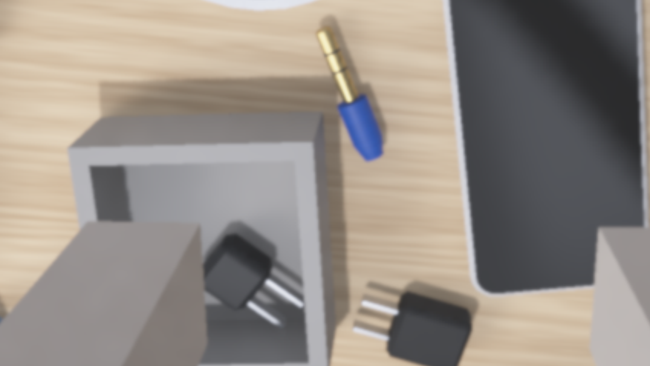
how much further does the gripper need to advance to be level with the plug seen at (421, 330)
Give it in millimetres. Roughly 219 millimetres ahead of the tips.
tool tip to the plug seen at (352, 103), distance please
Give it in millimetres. Looks like 228 millimetres.
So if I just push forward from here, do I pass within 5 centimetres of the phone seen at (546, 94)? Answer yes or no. no
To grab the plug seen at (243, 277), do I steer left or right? Left, judging by the image.
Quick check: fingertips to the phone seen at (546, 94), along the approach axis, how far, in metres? Approximately 0.224 metres.
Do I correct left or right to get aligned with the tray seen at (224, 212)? The answer is left.
